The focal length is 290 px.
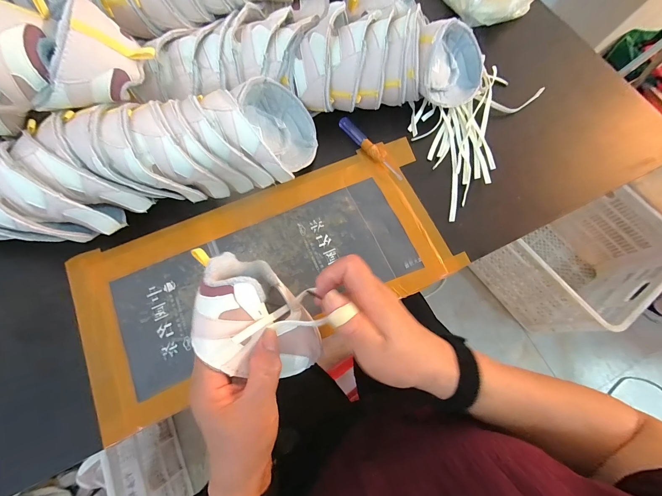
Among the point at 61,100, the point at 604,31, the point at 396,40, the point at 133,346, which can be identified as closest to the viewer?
the point at 61,100

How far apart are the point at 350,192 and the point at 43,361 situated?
0.481 m

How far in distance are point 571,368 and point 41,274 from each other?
58.79 inches

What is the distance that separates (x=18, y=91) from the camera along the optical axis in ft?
0.857

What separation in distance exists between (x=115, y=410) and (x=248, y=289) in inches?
8.55

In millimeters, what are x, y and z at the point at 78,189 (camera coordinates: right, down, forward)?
(-262, -60, 300)

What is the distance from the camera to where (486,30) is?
507 millimetres

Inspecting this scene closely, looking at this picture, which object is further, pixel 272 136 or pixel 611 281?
pixel 611 281

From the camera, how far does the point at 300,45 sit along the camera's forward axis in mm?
350

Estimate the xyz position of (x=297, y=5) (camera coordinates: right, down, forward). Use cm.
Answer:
(-4.7, -33.9, 40.3)

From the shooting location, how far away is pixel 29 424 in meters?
0.368

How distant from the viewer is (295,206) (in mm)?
384

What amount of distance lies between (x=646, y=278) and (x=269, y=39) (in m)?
1.237

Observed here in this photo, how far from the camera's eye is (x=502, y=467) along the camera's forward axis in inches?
8.16

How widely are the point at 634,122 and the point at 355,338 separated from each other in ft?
1.812

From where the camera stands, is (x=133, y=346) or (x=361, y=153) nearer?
(x=133, y=346)

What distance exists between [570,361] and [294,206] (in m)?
1.235

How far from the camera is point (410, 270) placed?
357mm

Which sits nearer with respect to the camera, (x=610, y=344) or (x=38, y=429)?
(x=38, y=429)

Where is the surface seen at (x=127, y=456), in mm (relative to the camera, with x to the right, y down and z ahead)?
(-507, 522, 722)

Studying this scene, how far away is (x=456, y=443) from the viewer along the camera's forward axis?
0.236 metres

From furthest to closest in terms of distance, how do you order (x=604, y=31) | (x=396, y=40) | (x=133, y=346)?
(x=604, y=31) > (x=396, y=40) > (x=133, y=346)

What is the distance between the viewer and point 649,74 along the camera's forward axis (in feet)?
4.066
